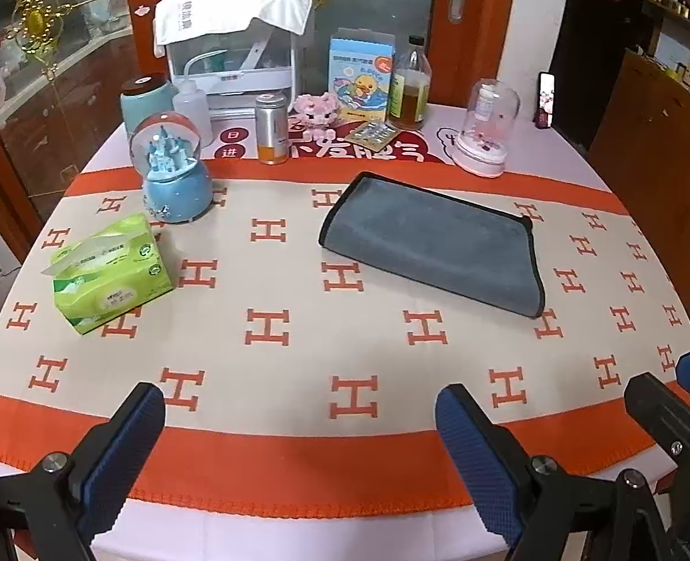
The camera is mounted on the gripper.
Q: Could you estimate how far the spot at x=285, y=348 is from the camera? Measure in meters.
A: about 0.369 m
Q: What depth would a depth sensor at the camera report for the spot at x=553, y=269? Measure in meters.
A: about 0.490 m
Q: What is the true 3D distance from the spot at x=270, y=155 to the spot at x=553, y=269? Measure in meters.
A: about 0.483 m
